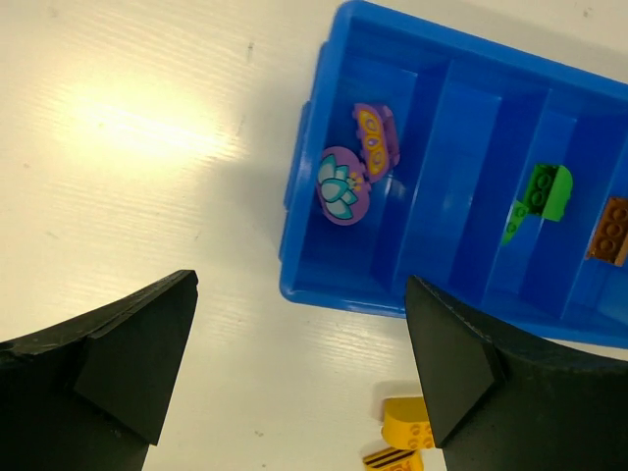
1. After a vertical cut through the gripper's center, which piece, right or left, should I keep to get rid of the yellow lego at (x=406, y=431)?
Left
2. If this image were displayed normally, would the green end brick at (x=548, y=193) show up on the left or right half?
Right
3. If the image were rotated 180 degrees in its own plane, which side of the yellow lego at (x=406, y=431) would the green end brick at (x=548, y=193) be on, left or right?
Left
